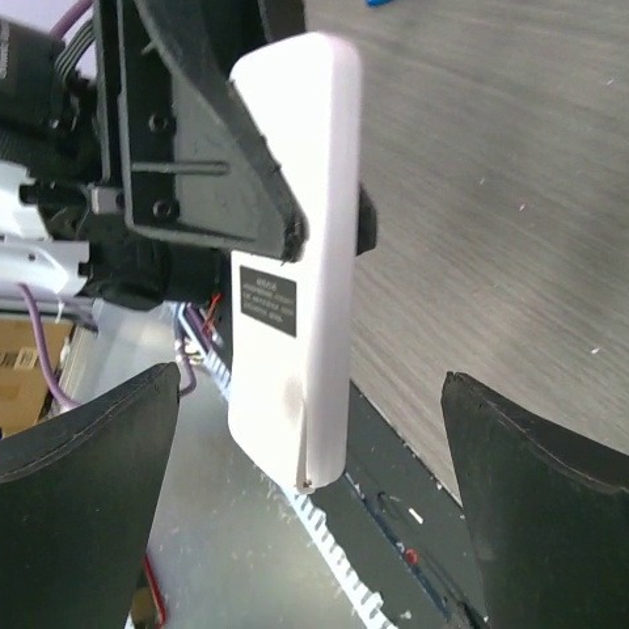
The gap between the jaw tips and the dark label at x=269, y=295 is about 2.9 cm.
